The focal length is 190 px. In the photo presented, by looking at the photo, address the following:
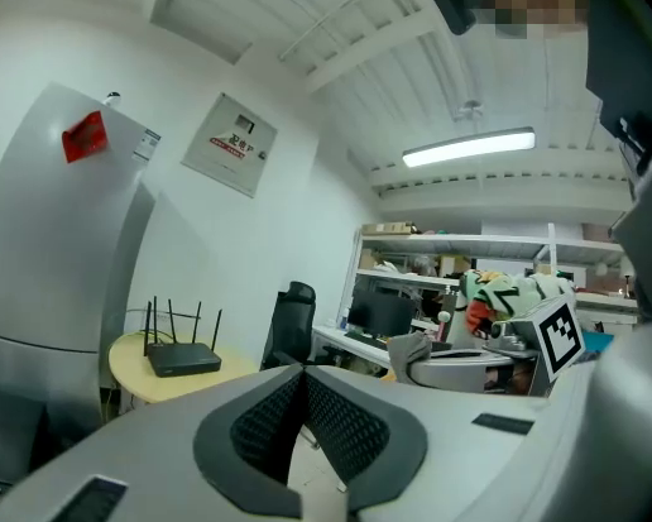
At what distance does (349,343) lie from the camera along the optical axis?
1.535 meters

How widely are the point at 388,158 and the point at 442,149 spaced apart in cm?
107.8

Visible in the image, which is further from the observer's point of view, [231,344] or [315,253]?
[315,253]

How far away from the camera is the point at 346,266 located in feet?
7.806

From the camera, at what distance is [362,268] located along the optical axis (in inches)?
93.67

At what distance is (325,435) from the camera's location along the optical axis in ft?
0.221

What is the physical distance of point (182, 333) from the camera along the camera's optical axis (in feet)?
2.710

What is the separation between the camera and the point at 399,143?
2.110 m

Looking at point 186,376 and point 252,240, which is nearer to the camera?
point 186,376

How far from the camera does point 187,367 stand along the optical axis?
1.638ft

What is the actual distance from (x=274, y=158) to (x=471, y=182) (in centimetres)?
263.0

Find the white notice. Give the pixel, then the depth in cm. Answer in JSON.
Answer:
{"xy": [231, 143], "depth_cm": 101.7}

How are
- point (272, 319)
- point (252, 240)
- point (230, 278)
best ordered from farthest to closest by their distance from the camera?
point (272, 319) > point (252, 240) > point (230, 278)

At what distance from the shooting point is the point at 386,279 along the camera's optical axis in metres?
2.486

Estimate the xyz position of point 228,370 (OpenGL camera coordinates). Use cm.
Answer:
(-38.8, -44.4, -63.8)

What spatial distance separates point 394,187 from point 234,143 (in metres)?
2.681

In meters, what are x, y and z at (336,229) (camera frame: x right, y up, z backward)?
(0.125, 0.366, -2.195)

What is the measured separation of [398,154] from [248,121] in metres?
1.966
